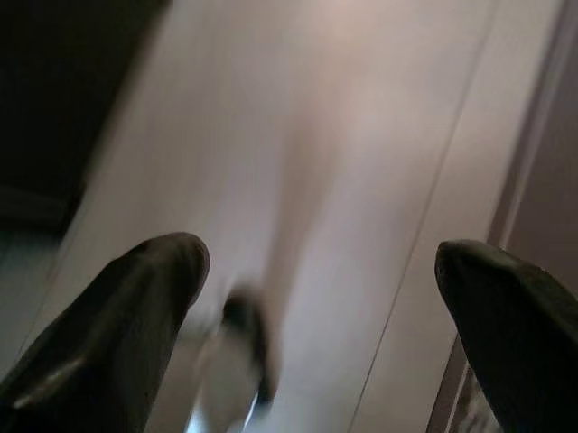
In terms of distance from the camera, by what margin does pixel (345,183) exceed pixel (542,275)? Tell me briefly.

Close to 22.8 in.

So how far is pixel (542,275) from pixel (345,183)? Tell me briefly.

~23.0 in

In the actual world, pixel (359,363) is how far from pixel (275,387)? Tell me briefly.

It comes to 5.8 in.

